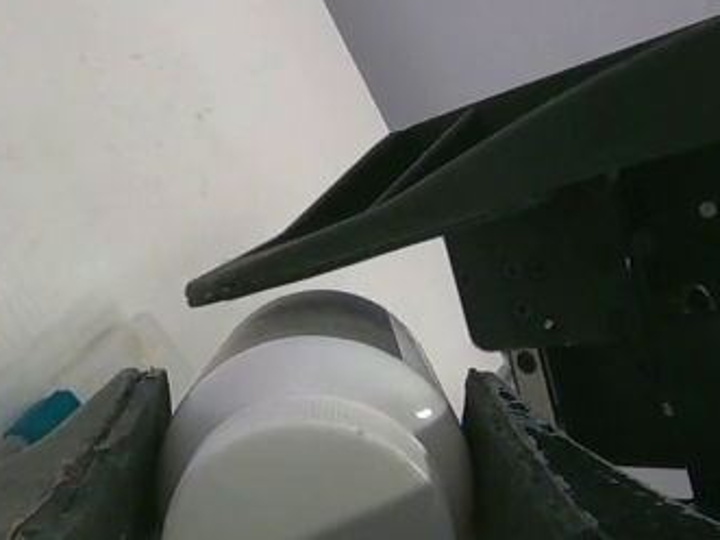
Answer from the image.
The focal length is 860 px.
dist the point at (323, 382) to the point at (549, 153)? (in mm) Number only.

66

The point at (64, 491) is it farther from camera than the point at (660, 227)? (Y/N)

N

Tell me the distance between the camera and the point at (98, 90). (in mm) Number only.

427

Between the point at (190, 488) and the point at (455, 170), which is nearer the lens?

point at (190, 488)

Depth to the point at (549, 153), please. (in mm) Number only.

157

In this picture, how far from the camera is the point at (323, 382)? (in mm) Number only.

119

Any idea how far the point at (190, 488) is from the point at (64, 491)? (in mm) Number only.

20

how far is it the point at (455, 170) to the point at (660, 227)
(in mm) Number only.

53

